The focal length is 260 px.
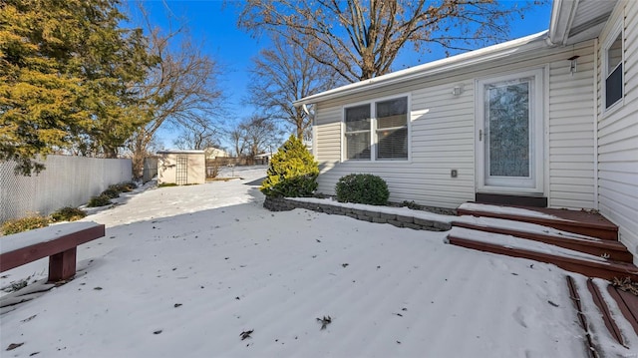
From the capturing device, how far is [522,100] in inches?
162

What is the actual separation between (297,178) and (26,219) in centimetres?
546

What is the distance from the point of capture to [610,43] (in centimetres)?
302

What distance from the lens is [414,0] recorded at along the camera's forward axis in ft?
30.7

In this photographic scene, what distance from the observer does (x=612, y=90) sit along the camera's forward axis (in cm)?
297

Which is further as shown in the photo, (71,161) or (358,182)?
(71,161)

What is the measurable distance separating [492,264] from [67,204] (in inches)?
385

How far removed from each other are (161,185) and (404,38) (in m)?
13.1

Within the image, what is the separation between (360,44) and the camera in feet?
34.5

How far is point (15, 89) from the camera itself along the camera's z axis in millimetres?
4461

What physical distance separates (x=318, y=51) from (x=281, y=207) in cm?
827

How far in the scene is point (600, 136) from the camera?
3.38 meters

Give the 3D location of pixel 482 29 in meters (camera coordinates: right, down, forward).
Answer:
(5.92, -5.40, 9.55)

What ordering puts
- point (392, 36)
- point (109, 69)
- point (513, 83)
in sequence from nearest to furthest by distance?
point (513, 83) → point (109, 69) → point (392, 36)

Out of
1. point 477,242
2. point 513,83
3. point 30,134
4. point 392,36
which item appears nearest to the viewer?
point 477,242

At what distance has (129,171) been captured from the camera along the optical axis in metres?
13.8

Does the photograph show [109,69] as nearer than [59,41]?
No

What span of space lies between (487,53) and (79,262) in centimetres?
632

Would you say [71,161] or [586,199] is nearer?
[586,199]

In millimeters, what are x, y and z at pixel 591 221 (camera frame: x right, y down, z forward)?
(3057, 481, 2969)

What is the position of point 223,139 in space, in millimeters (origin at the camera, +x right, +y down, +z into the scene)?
(-7247, -3035, 20156)

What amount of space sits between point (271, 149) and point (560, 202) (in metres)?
39.7

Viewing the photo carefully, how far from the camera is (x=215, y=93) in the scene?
58.9 ft
